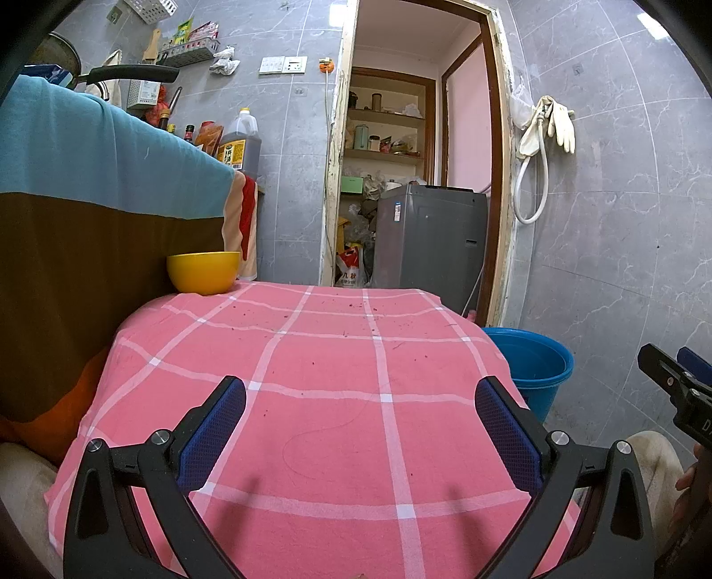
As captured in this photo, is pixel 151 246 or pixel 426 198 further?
pixel 426 198

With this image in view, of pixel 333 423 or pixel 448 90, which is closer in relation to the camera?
pixel 333 423

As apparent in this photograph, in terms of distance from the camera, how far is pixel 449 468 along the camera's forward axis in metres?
0.134

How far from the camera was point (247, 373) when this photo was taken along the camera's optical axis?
0.694ft

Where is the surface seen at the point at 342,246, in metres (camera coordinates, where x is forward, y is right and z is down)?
(1.825, -0.098, -0.360)

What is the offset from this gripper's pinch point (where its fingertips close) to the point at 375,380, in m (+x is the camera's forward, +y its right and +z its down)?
(0.092, 0.016, 0.032)

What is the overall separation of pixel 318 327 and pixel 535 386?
340mm

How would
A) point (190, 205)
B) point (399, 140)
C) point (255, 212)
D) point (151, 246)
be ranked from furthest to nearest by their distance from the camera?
point (399, 140) > point (255, 212) > point (190, 205) > point (151, 246)

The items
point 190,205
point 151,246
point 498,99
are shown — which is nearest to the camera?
point 151,246

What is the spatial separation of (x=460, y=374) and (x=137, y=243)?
1.341ft

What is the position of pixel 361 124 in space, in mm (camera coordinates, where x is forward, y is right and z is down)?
(1945, 36, -1467)

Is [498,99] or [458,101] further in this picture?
[458,101]

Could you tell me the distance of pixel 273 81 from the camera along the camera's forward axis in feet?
2.303

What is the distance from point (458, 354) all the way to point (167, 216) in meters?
0.433

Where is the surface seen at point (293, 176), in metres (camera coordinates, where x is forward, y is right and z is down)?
(0.815, -0.208, -0.407)

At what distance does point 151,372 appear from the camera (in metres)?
0.180

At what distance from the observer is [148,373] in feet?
0.580

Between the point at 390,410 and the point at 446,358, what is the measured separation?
10.0 centimetres

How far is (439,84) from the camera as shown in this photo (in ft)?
5.660

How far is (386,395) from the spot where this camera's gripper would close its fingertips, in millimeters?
87

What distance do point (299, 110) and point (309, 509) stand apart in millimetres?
1004

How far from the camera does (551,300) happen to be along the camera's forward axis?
33.41 inches

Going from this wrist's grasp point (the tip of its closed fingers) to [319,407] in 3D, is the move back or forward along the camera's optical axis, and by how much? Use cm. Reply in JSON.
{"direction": "forward", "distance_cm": 5.4}

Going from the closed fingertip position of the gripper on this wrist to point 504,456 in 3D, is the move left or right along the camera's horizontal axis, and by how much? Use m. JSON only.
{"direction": "right", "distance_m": 0.053}

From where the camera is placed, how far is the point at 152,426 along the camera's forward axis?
131mm

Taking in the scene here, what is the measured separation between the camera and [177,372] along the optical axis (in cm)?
19.2

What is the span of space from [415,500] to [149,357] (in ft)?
0.792
